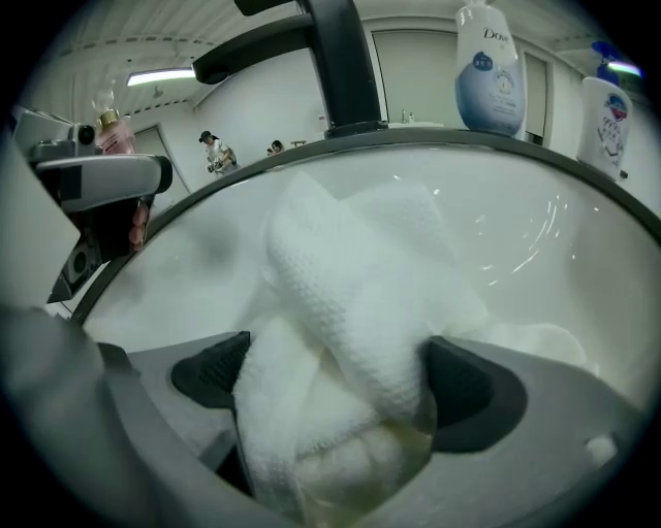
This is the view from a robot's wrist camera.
- Say the depth of the spot at <237, 127>. (Unit: meters)
- Close to 2.42 m.
- Is the spot at <263, 136> less than 4 m from the camera? (Y/N)
- Y
- Give the 3D distance separating the spot at <233, 146> and the spot at <238, 155>. (Unit: meters)
- About 0.22 m.
- Guess how far the spot at <233, 146> is from the lens. (Unit: meters)
- About 2.73 m from the camera.
